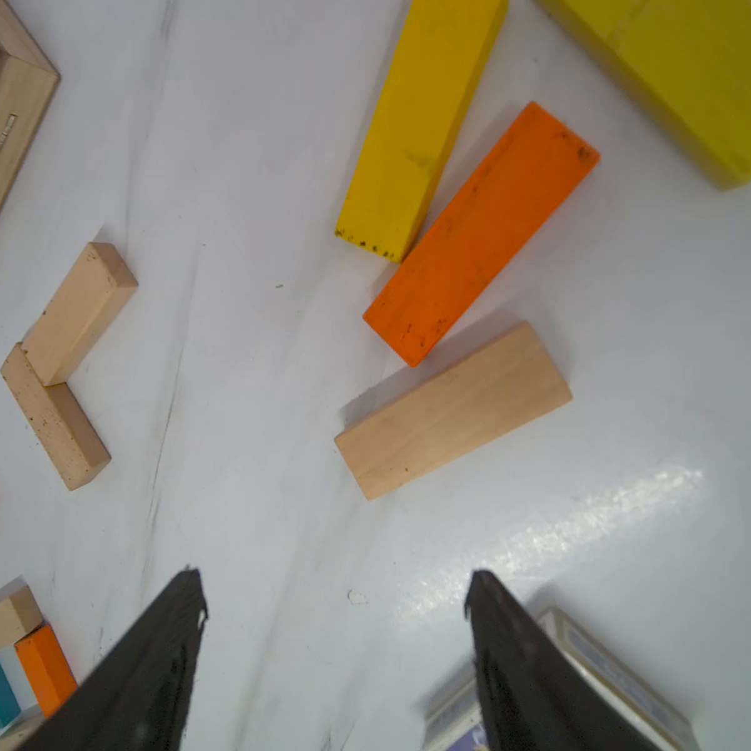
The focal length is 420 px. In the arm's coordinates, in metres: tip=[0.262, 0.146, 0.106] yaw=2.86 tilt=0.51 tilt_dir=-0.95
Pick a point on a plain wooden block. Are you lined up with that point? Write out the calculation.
Plain wooden block: at (505, 384)
Spot straight below the gripper: (415, 462)
Error right in the image ≈ 0.032 m
Error up in the image ≈ 0.033 m
Image right, in the arm's axes = (cos(yaw), sin(yaw)) = (cos(2.86), sin(2.86)) = (-0.961, 0.278)
Image up, in the arm's axes = (-sin(yaw), cos(yaw)) = (-0.278, -0.961)
Move = error right × image right + error up × image up = 0.032 × (-0.961, 0.278) + 0.033 × (-0.278, -0.961) = (-0.040, -0.023) m
Target = tip + move = (0.262, 0.146) + (-0.040, -0.023) = (0.222, 0.123) m
Distance to move = √((-0.040)² + (-0.023)²) = 0.046 m
Lined up (within 0.02 m)? 0.046 ≥ 0.02, so no
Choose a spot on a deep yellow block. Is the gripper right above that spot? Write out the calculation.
Deep yellow block: at (451, 29)
Spot straight below the gripper: (415, 462)
Error right in the image ≈ 0.008 m
Error up in the image ≈ 0.146 m
Image right, in the arm's axes = (cos(yaw), sin(yaw)) = (cos(2.86), sin(2.86)) = (-0.961, 0.278)
Image up, in the arm's axes = (-sin(yaw), cos(yaw)) = (-0.278, -0.961)
Move = error right × image right + error up × image up = 0.008 × (-0.961, 0.278) + 0.146 × (-0.278, -0.961) = (-0.048, -0.138) m
Target = tip + move = (0.262, 0.146) + (-0.048, -0.138) = (0.214, 0.008) m
Distance to move = √((-0.048)² + (-0.138)²) = 0.146 m
Lined up (within 0.02 m)? 0.146 ≥ 0.02, so no
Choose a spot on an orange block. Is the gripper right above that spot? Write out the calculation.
Orange block: at (539, 163)
Spot straight below the gripper: (415, 462)
Error right in the image ≈ 0.038 m
Error up in the image ≈ 0.104 m
Image right, in the arm's axes = (cos(yaw), sin(yaw)) = (cos(2.86), sin(2.86)) = (-0.961, 0.278)
Image up, in the arm's axes = (-sin(yaw), cos(yaw)) = (-0.278, -0.961)
Move = error right × image right + error up × image up = 0.038 × (-0.961, 0.278) + 0.104 × (-0.278, -0.961) = (-0.065, -0.089) m
Target = tip + move = (0.262, 0.146) + (-0.065, -0.089) = (0.197, 0.057) m
Distance to move = √((-0.065)² + (-0.089)²) = 0.110 m
Lined up (within 0.02 m)? 0.110 ≥ 0.02, so no
